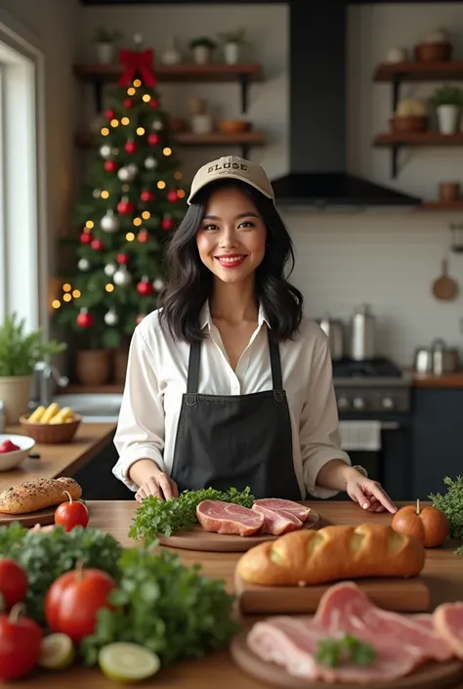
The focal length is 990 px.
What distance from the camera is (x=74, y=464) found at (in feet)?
11.2

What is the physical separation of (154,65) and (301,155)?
1.01 meters

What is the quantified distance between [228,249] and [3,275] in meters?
2.62

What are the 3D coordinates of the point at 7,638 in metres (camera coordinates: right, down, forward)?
(-0.32, 0.42, 1.41)

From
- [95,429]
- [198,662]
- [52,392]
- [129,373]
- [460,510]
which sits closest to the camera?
[198,662]

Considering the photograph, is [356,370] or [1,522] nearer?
[1,522]

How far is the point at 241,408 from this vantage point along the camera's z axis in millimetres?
2664

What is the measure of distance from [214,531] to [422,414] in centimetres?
351

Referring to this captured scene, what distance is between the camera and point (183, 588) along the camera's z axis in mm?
1457

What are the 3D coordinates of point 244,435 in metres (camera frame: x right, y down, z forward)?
(0.04, 0.25, 2.67)

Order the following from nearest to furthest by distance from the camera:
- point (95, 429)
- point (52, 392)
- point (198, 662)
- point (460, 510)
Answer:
point (198, 662), point (460, 510), point (95, 429), point (52, 392)

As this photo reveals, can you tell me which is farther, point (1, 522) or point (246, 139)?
point (246, 139)

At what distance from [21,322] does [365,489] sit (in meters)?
2.16

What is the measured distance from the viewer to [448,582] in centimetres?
189

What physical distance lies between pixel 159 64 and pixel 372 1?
1.35 m

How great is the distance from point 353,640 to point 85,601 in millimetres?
396

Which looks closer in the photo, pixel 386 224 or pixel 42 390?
pixel 42 390

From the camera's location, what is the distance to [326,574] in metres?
1.73

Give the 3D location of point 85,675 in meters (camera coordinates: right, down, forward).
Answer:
(-0.22, 0.49, 1.46)

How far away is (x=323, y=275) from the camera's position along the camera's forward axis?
613 cm

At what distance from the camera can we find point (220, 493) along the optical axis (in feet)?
7.54

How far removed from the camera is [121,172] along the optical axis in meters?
5.26

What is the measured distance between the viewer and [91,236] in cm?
530
